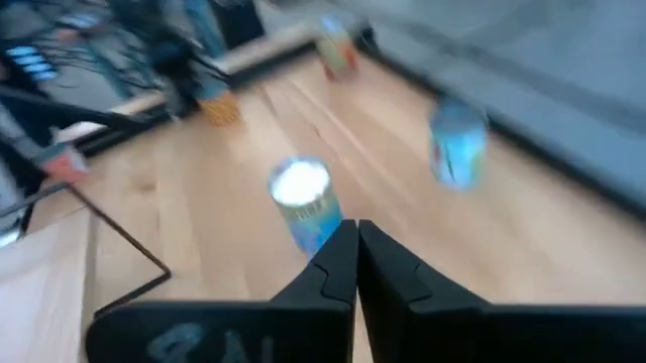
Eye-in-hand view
Relative to the jaws, the side-to-side position of the silver-topped can at (301, 192) is 0.031 m to the left.
Depth-wise, along the approach, the silver-topped can at (301, 192) lies in front of the fingers by 0.209 m.
